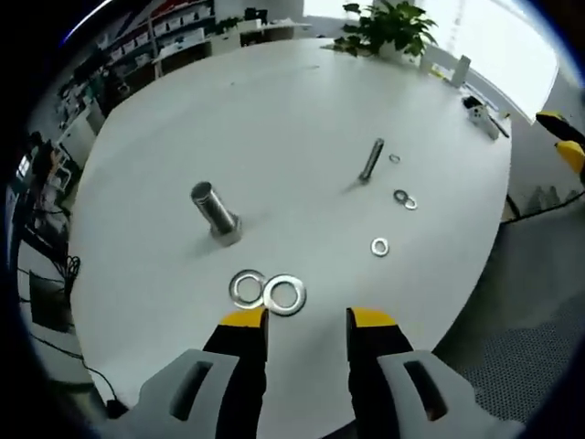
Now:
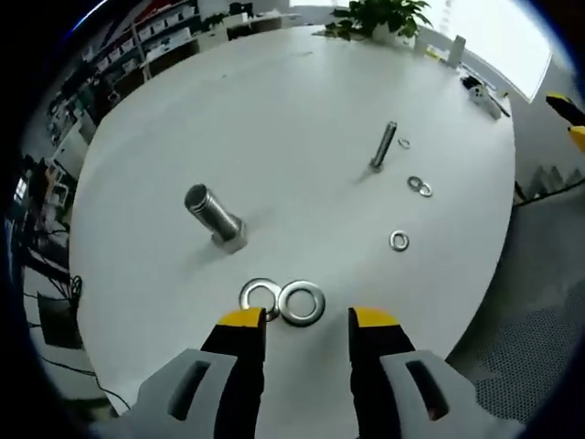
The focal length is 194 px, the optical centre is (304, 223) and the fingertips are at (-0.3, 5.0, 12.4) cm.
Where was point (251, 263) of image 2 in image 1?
[245, 257]
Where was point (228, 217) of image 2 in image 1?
[226, 213]
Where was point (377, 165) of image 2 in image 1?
[366, 177]
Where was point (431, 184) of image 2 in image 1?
[417, 198]
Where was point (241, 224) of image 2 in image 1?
[238, 221]
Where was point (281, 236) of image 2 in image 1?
[272, 234]
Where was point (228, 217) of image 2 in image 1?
[227, 213]
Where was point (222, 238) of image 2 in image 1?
[219, 231]
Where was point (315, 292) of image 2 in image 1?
[298, 286]
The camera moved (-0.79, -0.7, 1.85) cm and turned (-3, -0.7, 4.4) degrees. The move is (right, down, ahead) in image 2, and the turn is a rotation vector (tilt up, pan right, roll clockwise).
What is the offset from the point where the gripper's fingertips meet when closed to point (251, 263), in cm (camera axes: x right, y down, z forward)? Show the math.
Same point in image 1: (245, 257)
Lens distortion: small
Corrected for the turn = (245, 257) rotated by (3, 0.7, -4.4) degrees = (250, 251)
Parallax in y = 251 - 263 = -12 px
Pixels from centre = 251 - 223 = 28 px
Depth = (focal length * move down - pixels from centre * move ahead) / parallax = (194 * (-0.7) - 28 * 1.85) / (-12) = (-135.8 - 51.8) / (-12) = -187.6 / (-12) = 15.6 cm
Right of the camera ~ -4.4 cm
Down from the camera ~ 3.4 cm
Offset = (right, down, depth) - fingertips = (-4.4, 3.4, 15.6) - (-0.3, 5.0, 12.4) = (-4.1, -1.6, 3.2) cm
Between the fingers? no
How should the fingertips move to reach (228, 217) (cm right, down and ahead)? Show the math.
Same point in image 1: (226, 213)
Lens distortion: small
Corrected for the turn = (226, 213) rotated by (3, 0.7, -4.4) degrees = (228, 209)
Parallax in y = 209 - 217 = -8 px, too small to triangulate
Depth by eye ~ 13.6 cm
Right of the camera ~ -5.7 cm
Down from the camera ~ -0.4 cm
Offset = (right, down, depth) - fingertips = (-5.7, -0.4, 13.6) - (-0.3, 5.0, 12.4) = (-5.4, -5.4, 1.2) cm
Between the fingers? no
